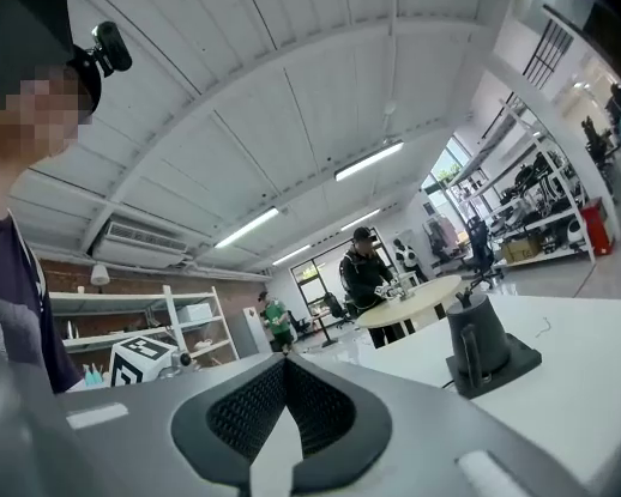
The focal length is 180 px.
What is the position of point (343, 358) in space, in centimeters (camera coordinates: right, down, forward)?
(60.8, 188.3, 281.2)

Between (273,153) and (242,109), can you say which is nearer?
(242,109)

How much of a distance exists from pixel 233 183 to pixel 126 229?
1.471 meters

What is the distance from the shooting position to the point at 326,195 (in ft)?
12.007

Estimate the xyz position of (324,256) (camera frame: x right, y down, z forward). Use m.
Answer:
(0.427, 0.257, 5.586)

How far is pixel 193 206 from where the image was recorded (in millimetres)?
2162

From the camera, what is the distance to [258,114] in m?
1.542

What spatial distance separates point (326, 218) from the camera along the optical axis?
465.1 centimetres

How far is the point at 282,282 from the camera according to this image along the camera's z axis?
5478 mm

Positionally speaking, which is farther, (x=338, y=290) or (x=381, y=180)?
(x=338, y=290)

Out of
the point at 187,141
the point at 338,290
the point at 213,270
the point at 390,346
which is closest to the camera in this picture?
the point at 390,346

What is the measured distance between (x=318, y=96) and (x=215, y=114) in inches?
41.76

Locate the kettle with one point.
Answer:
(476, 337)

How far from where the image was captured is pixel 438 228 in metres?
5.500

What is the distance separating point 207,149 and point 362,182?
310.7cm

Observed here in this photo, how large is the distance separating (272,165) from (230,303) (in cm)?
343.8

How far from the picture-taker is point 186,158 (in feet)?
5.034

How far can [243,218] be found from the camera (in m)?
3.015
